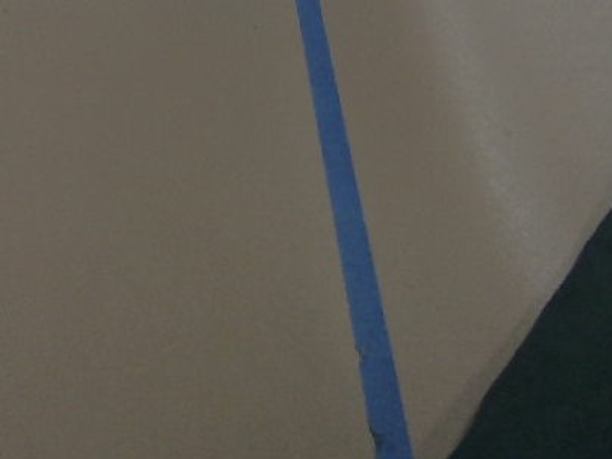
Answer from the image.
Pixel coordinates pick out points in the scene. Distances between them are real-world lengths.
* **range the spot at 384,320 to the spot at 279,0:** 16 centimeters.
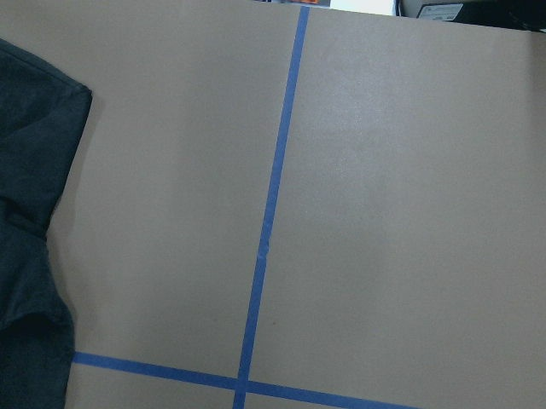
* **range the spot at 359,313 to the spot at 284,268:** 8 centimeters.
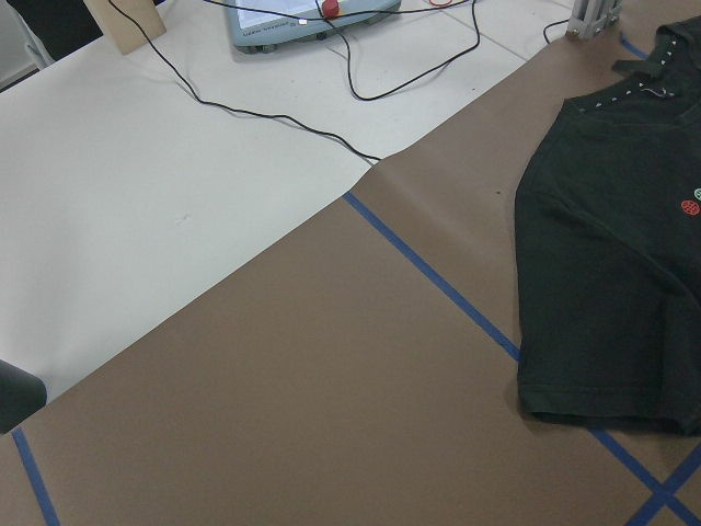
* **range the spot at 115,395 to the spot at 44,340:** 23 centimeters.
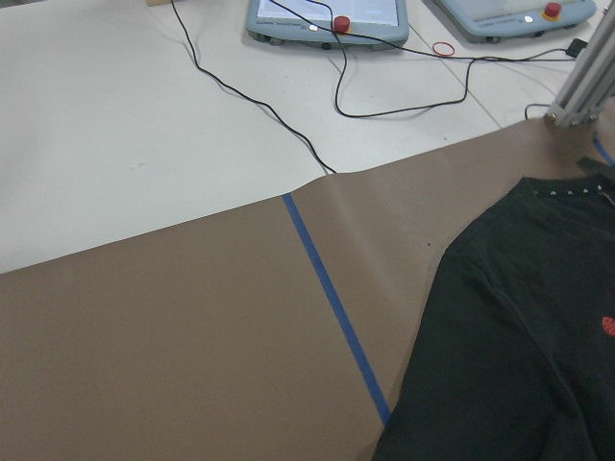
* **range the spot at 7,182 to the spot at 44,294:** 29 centimeters.
